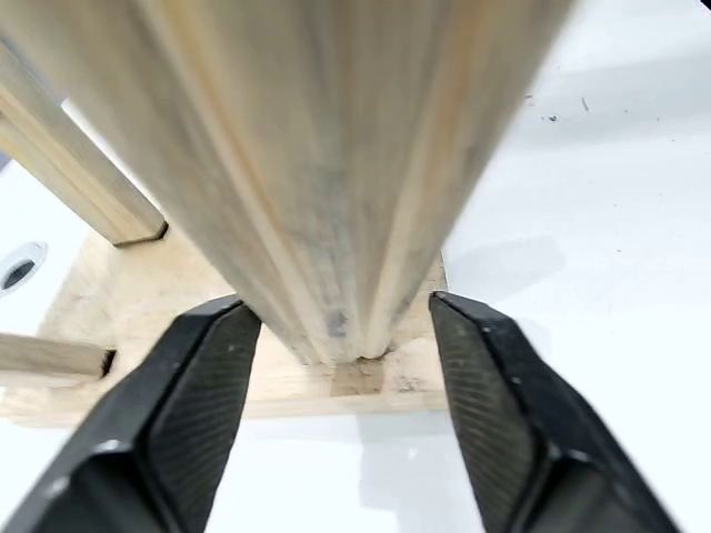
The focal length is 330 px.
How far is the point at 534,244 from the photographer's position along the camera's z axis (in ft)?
0.592

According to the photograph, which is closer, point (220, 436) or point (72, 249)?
point (220, 436)

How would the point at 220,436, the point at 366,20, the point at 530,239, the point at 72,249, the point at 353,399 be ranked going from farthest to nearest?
1. the point at 72,249
2. the point at 530,239
3. the point at 353,399
4. the point at 220,436
5. the point at 366,20

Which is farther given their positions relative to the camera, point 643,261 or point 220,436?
point 643,261

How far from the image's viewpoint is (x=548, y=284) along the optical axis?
0.166 meters

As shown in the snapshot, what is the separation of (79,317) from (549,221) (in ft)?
0.895

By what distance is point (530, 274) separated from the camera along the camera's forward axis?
171mm

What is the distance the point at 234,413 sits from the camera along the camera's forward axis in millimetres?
78

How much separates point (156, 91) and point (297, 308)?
5.2cm

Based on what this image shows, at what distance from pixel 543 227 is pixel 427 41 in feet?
0.592

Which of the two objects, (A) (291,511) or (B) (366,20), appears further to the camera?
(A) (291,511)

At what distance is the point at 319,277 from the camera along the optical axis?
2.57 inches

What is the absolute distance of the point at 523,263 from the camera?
17.6cm

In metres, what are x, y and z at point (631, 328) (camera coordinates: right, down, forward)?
(0.120, 0.019, 0.146)

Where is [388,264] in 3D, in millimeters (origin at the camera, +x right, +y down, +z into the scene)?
(7, -4, 65)

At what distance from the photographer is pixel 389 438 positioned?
5.64 inches

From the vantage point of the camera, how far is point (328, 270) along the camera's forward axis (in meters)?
0.063

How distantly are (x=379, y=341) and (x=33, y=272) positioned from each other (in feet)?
1.005

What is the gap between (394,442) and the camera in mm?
142

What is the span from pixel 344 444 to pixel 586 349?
0.368 ft

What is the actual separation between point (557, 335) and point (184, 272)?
0.196 m

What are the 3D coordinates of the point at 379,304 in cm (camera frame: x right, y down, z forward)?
(0.6, 0.5, 8.3)

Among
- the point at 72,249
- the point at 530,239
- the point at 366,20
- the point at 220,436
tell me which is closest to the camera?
the point at 366,20
